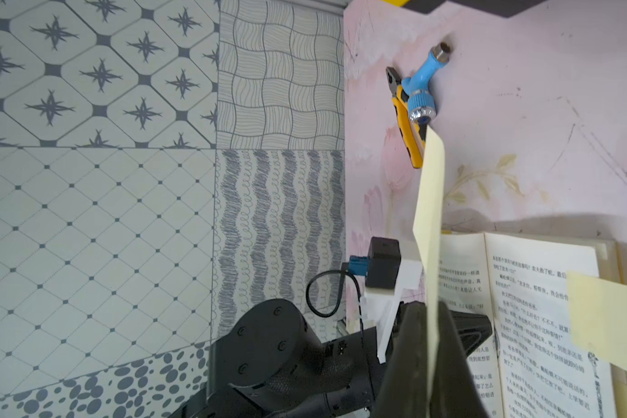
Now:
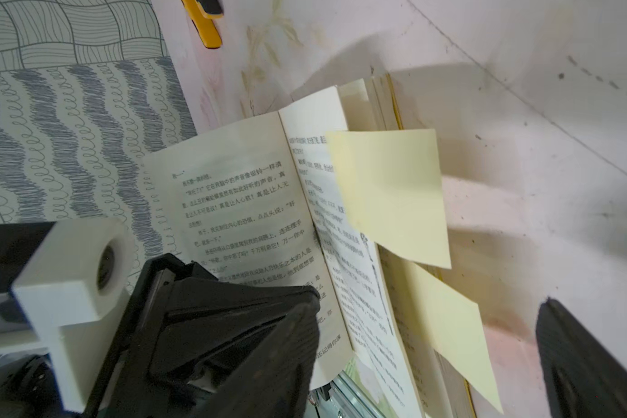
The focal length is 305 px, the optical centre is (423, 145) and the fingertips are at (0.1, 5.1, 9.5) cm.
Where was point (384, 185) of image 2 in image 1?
out of view
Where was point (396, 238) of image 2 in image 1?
out of view
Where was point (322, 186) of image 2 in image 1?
[536, 304]
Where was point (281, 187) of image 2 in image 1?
[476, 290]
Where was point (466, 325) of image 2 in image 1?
out of view
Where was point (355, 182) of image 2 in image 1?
[599, 315]
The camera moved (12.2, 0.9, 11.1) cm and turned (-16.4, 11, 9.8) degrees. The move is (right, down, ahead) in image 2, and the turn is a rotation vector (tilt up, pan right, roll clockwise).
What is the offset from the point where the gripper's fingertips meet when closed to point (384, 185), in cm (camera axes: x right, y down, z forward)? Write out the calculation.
Same point in image 1: out of view, so can't triangulate
Depth by eye ≈ 13.5 cm
Right of the camera = (x - centre x) · depth / focal length = (384 - 423) · 13.5 / 305 = -1.7 cm
Down from the camera = (y - centre y) · depth / focal length = (185 - 145) · 13.5 / 305 = 1.8 cm
Offset = (right, down, depth) - fingertips = (-1.7, 1.8, 13.5) - (0.1, 5.1, 9.5) = (-1.8, -3.3, 4.0) cm
Between the fingers? no
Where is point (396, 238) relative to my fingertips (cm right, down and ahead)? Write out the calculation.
Same point in image 1: out of view, so can't triangulate
Depth by eye ≈ 13.7 cm
Right of the camera ≈ -1.2 cm
Down from the camera ≈ 3.9 cm
Offset = (right, down, depth) - fingertips = (-1.2, 3.9, 13.7) - (0.1, 5.1, 9.5) = (-1.3, -1.2, 4.2) cm
Between the fingers? no
